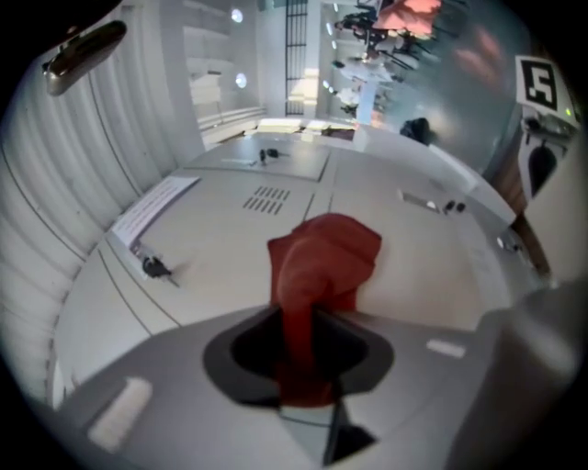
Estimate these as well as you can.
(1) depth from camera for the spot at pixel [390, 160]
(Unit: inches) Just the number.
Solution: 16.1
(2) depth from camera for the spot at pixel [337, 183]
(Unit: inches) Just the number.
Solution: 10.2
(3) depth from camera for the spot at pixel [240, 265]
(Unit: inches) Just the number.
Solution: 5.5
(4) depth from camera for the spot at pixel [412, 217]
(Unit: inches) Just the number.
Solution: 8.0
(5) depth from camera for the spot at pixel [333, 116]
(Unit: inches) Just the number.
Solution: 160.8
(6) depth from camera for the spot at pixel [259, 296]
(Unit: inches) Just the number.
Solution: 4.7
